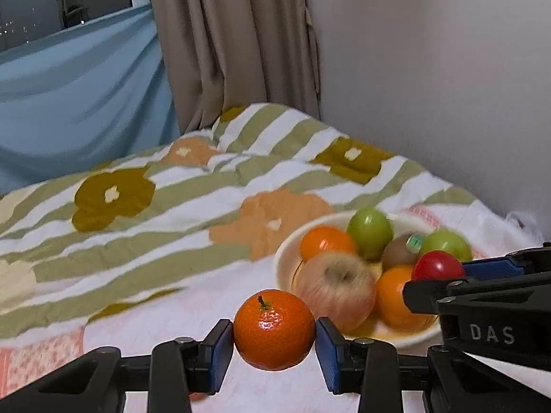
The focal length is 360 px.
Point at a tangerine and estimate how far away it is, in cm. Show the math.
Location: (273, 329)
Endpoints: (233, 330), (315, 330)
Size in the image = 315 − 233 = 82 px
Physical size ≈ 3.3 cm
Depth = focal length × physical size / size in the image = 360 × 3.3 / 82 = 14.5 cm
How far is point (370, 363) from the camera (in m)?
0.095
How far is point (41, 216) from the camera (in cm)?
88.7
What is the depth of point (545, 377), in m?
0.243
